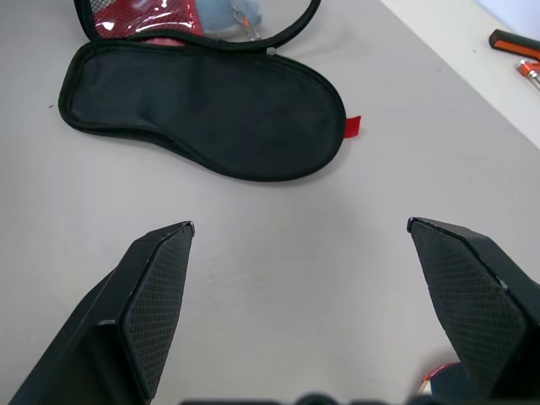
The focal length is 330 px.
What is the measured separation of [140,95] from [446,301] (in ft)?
1.002

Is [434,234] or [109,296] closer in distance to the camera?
[109,296]

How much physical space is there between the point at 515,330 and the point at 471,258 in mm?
17

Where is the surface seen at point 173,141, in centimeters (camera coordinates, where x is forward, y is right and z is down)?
(28.8, -8.0, -5.3)

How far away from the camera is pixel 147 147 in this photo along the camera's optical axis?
0.941 ft

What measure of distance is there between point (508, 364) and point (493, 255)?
0.022 meters

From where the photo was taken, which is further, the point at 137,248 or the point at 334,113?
the point at 334,113

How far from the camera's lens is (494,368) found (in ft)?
0.217

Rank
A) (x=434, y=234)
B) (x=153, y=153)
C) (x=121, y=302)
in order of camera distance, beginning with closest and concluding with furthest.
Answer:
(x=121, y=302) < (x=434, y=234) < (x=153, y=153)

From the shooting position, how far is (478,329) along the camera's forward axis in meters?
0.071

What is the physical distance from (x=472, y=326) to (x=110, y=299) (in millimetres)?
76

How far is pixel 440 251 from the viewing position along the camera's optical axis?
0.087 metres

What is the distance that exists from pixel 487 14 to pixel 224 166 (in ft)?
1.879

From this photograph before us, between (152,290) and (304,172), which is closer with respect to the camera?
(152,290)

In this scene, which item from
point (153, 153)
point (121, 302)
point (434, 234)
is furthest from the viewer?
point (153, 153)

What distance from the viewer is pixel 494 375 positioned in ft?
0.218

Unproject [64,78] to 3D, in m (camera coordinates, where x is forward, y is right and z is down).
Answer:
(0.304, -0.186, -0.114)

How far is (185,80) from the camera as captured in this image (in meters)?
0.329

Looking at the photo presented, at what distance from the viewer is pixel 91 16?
332mm

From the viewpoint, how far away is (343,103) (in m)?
0.356

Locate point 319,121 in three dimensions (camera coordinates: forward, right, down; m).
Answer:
(0.332, 0.053, -0.080)

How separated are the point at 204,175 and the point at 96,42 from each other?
186 millimetres

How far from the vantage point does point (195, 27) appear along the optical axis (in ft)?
1.169
